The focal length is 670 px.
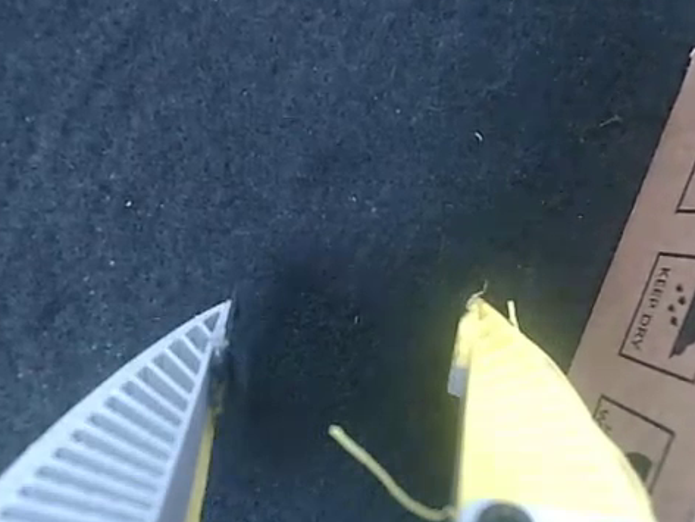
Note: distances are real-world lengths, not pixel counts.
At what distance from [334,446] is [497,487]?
0.064 m

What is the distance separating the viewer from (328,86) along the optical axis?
5.43 inches

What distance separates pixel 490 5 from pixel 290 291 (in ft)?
0.245

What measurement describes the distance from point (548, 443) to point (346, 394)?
0.057 meters

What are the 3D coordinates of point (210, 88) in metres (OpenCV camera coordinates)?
(-0.028, -0.035, 0.133)

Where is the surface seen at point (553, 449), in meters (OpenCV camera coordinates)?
(0.028, 0.026, 0.094)

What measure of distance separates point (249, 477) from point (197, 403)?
47 millimetres

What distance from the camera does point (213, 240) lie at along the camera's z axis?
0.136 metres

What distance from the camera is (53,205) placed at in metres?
0.130

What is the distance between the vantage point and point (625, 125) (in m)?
0.151

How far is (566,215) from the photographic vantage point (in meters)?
0.150

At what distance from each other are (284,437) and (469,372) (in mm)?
49

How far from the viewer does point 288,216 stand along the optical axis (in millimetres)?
139

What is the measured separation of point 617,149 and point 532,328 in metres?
0.044

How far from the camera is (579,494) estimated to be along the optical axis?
86 mm

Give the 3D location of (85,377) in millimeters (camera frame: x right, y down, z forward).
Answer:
(-53, 24, 135)

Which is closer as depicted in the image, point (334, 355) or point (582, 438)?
point (582, 438)

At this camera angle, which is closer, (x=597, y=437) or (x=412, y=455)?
(x=597, y=437)

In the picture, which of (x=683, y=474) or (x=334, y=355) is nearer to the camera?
(x=683, y=474)

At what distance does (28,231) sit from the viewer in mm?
129

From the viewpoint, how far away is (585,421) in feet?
0.332
